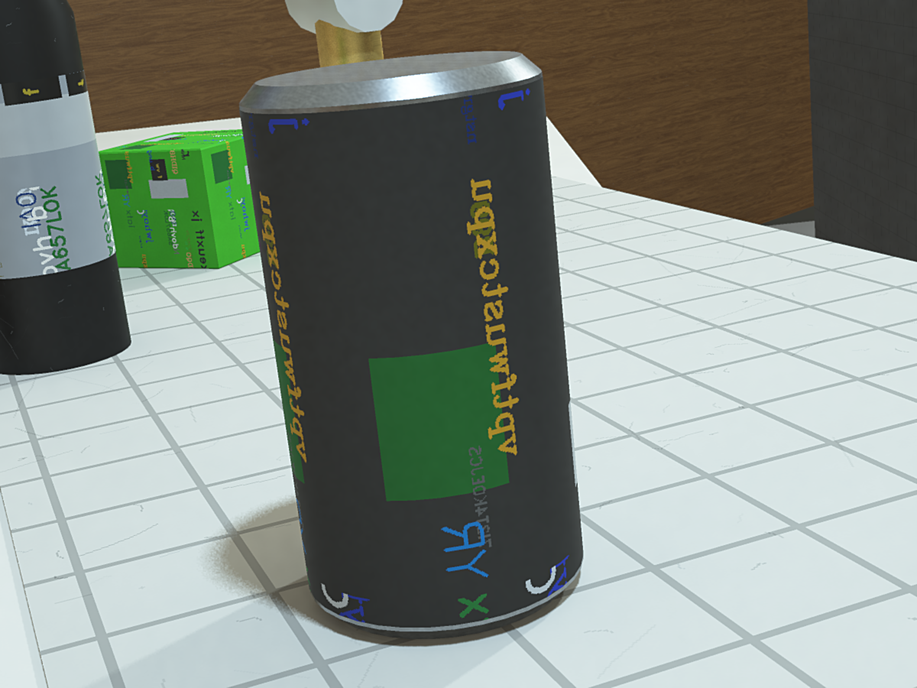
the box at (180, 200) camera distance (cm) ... 71
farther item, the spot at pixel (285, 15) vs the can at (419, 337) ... spot at pixel (285, 15)
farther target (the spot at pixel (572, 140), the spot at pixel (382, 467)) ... spot at pixel (572, 140)
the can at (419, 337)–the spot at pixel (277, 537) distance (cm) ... 11
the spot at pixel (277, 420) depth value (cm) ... 46
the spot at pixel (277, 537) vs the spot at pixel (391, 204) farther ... spot at pixel (277, 537)
